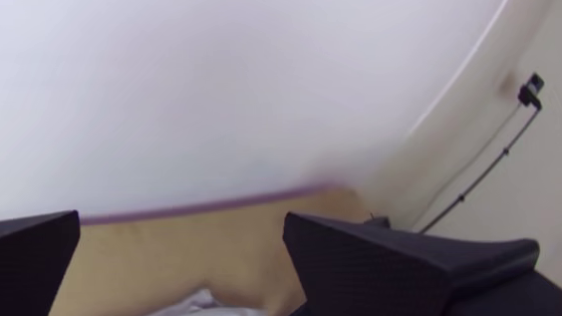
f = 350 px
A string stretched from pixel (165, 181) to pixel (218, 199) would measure 16 centimeters.
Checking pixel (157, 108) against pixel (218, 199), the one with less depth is pixel (157, 108).
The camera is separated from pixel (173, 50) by 33 centimeters.
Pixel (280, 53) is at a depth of 42 centimeters.
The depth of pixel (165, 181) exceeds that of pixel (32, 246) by 44 centimeters.
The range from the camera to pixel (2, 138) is 27 centimeters.
